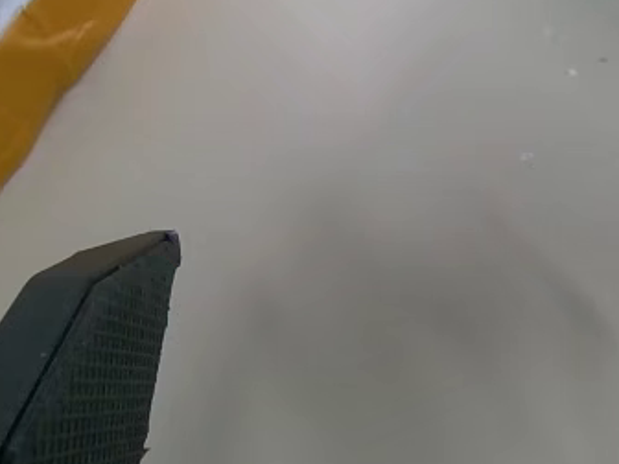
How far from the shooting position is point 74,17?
23.5 cm

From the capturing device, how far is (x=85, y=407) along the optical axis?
0.237 ft

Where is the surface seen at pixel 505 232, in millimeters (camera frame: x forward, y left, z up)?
(185, -51, 0)

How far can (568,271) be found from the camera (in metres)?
0.176

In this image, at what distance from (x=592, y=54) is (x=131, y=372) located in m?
0.183

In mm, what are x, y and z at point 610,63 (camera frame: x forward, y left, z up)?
(213, -92, 51)

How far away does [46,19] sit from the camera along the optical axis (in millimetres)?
225

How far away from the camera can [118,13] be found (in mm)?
251

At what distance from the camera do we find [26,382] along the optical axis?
0.065 metres

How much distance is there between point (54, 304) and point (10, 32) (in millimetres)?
168

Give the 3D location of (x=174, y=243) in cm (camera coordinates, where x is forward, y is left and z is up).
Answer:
(10.5, 1.9, -0.2)

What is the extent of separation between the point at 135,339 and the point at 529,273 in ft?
0.385

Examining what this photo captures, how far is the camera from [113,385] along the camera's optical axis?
0.080 m

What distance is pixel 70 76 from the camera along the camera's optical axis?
23.9 cm

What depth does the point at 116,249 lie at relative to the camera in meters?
0.093

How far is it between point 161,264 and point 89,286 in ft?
0.073
